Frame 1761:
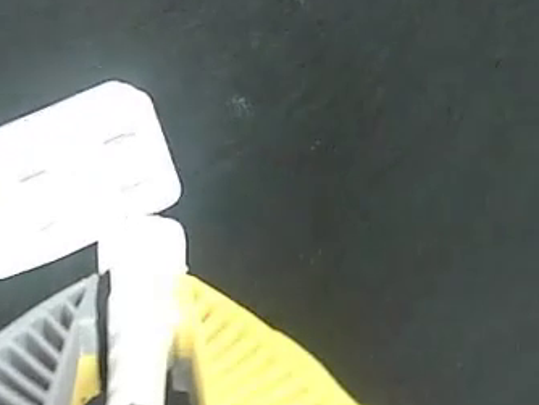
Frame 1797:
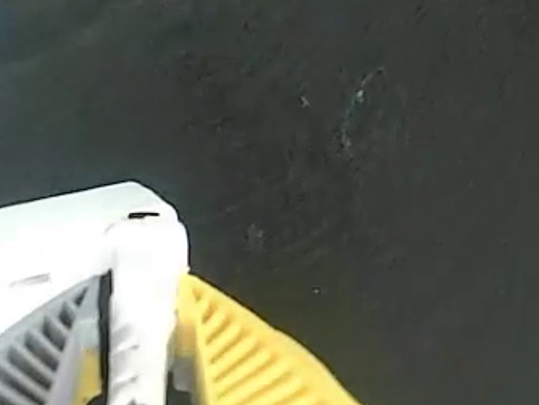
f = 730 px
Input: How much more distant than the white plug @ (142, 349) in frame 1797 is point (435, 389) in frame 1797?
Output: 12cm
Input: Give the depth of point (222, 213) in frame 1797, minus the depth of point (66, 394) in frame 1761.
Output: 8cm
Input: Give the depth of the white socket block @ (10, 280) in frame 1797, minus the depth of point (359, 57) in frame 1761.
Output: -8cm
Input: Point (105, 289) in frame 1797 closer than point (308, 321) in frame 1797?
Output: yes
